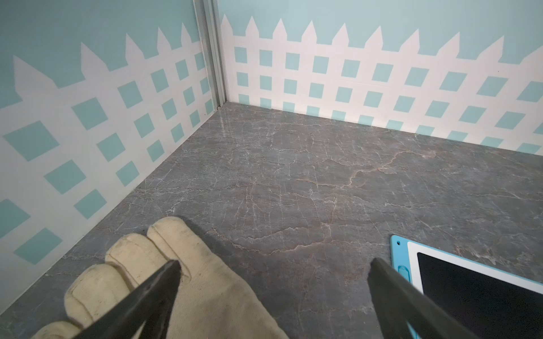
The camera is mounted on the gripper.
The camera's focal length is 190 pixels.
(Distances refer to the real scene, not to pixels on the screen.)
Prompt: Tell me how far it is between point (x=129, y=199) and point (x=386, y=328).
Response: ~31.0 cm

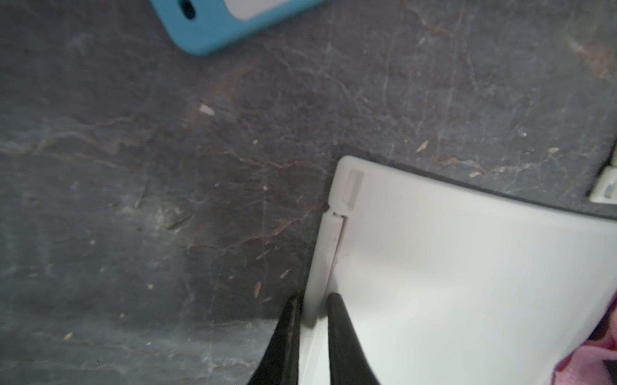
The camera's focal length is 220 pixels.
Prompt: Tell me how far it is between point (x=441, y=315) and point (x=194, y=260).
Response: ~12.3 cm

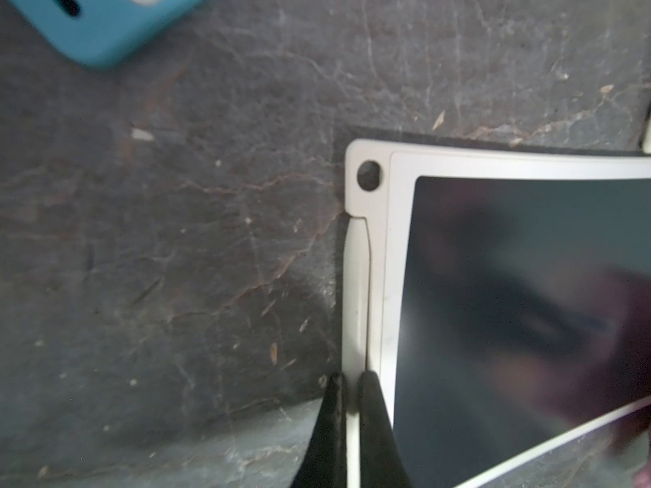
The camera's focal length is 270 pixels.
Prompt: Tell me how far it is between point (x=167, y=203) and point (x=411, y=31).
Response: ~7.5 cm

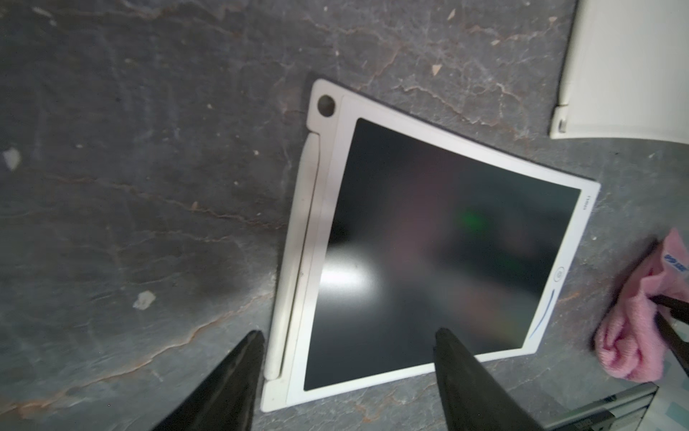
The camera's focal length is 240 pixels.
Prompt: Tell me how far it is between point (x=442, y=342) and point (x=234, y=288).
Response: ~9.1 cm

